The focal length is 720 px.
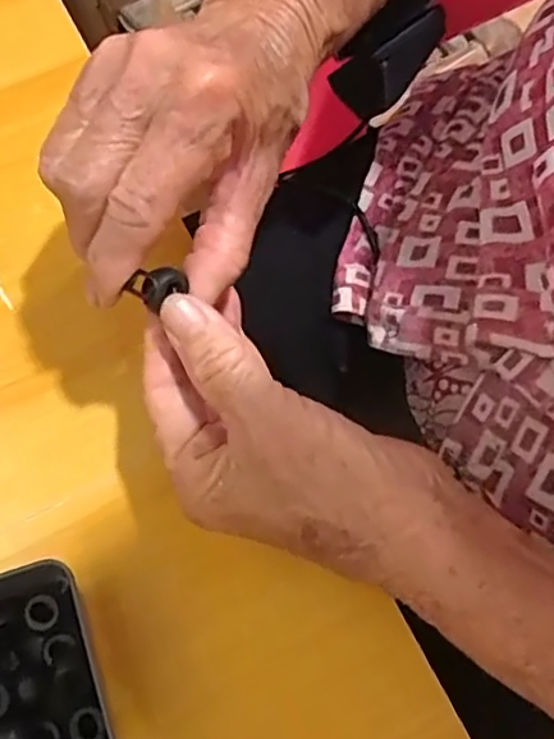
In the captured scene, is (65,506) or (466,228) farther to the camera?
(466,228)

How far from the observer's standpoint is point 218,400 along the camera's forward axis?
0.808ft

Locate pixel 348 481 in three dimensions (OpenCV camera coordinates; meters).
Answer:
(0.021, 0.035, 0.230)

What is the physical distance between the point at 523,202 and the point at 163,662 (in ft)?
0.81

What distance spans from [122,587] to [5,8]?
0.983 ft

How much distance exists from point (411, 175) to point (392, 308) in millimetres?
88

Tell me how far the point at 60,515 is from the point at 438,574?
163mm

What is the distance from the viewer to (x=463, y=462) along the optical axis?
0.37m

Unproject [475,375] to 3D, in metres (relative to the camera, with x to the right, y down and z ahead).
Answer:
(0.092, 0.002, 0.354)

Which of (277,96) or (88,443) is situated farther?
(88,443)

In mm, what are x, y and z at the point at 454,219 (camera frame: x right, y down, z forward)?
(86, -75, 367)

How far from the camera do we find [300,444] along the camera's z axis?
9.09 inches

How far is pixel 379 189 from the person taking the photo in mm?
428

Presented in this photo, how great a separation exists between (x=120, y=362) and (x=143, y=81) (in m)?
0.13

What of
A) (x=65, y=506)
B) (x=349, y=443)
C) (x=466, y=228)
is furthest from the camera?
(x=466, y=228)

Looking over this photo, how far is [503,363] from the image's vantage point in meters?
0.32

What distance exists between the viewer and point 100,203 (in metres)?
0.24

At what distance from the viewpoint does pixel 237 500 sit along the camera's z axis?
0.800 feet

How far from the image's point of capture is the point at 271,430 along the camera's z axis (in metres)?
0.23

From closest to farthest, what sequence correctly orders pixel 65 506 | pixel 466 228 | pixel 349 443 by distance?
pixel 349 443 < pixel 65 506 < pixel 466 228

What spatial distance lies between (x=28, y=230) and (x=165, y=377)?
0.13 metres

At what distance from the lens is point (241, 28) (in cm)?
26.1
